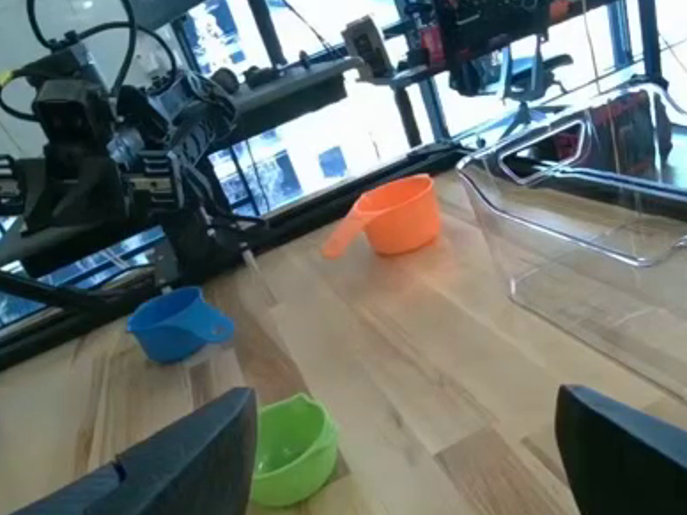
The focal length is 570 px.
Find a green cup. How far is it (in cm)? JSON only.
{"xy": [298, 434], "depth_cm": 36.0}
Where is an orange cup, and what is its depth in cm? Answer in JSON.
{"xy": [395, 213], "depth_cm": 56.2}
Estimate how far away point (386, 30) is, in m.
3.066
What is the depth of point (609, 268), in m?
0.434
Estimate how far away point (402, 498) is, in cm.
30.8
